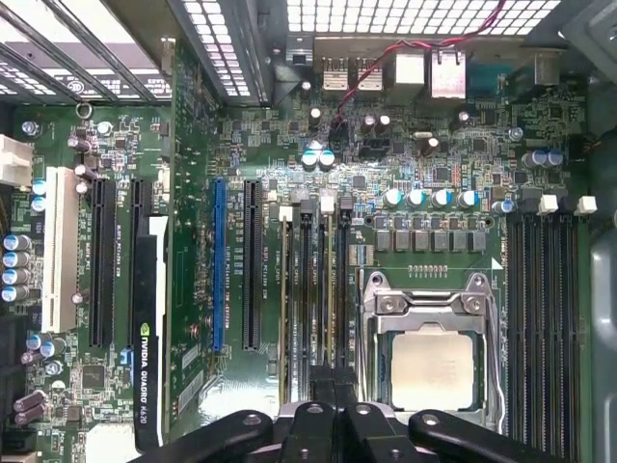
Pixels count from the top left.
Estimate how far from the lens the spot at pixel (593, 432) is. It's about 204 mm away.
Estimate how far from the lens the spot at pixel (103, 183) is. It's about 201 mm away.
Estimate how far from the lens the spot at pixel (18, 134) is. It's about 211 mm away.
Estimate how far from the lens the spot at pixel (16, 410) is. It's about 195 mm away.
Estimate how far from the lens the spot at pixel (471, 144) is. It's about 212 mm away.
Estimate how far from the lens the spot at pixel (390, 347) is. It's about 203 mm away.
